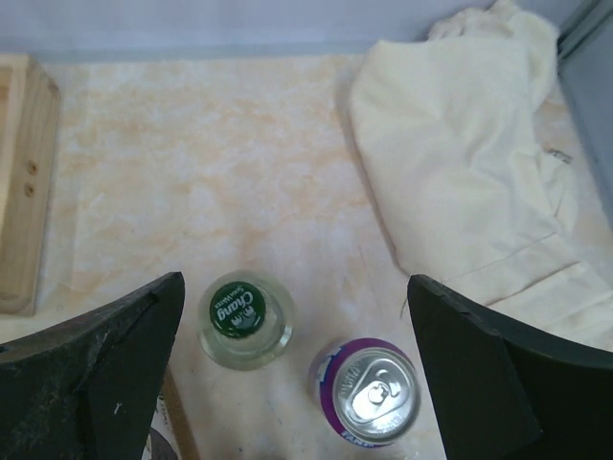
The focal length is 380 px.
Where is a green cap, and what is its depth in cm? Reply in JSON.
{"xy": [237, 309], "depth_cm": 18.1}
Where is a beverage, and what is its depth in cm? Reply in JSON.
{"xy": [367, 388], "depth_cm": 22.4}
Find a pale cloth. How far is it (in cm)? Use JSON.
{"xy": [477, 206], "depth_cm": 34.6}
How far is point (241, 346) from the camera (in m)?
0.216
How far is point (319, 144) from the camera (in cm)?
40.7
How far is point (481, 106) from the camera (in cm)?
35.7
